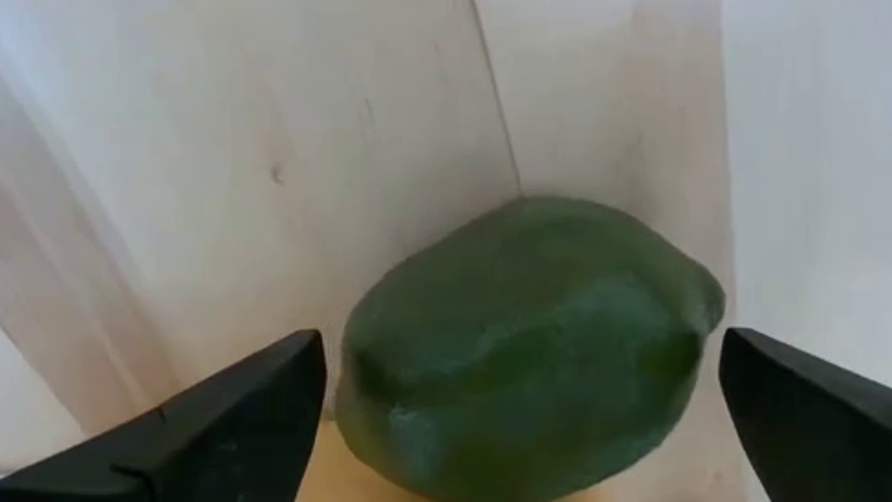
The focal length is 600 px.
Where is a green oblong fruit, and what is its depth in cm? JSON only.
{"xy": [524, 336], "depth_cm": 9.8}
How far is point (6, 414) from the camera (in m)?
0.161
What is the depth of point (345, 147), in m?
0.123
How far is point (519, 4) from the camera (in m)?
0.109
